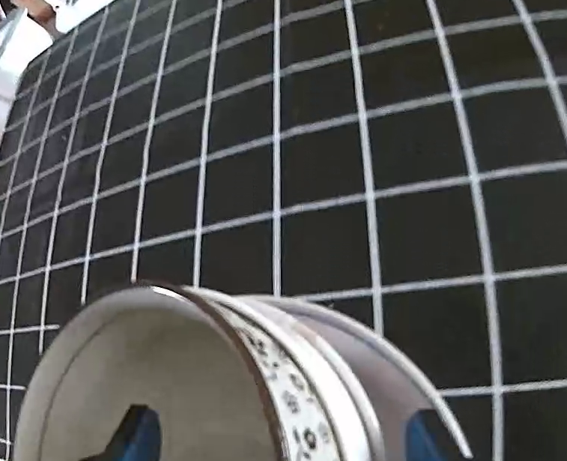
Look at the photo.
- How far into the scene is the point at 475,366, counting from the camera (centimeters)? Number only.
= 16.8
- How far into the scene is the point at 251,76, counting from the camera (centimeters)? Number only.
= 28.3
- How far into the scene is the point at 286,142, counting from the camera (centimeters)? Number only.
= 25.1
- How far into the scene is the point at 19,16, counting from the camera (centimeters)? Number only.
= 131.0
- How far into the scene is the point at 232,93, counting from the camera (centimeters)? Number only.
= 28.5
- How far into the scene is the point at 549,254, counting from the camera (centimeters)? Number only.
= 16.8
